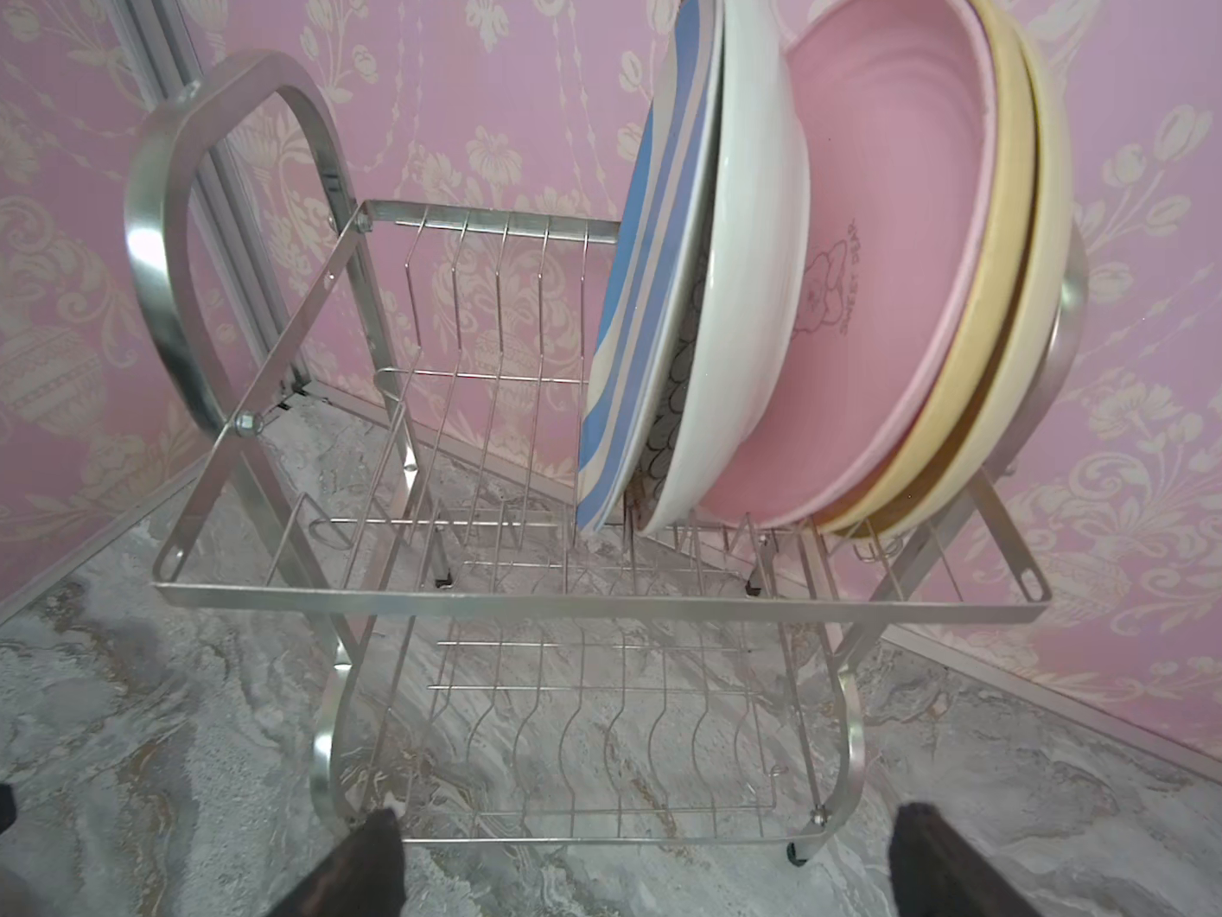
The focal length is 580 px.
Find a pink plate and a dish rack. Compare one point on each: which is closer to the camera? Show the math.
Pink plate: pixel (891, 62), depth ≈ 21.7 cm
Dish rack: pixel (574, 685), depth ≈ 51.7 cm
Depths: 21.7 < 51.7
Answer: pink plate
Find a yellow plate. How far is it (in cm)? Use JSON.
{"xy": [983, 318], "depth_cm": 16.4}
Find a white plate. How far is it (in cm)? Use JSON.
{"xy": [758, 225], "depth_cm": 15.5}
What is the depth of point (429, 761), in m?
0.463
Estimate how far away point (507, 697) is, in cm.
50.3
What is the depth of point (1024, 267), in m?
0.164
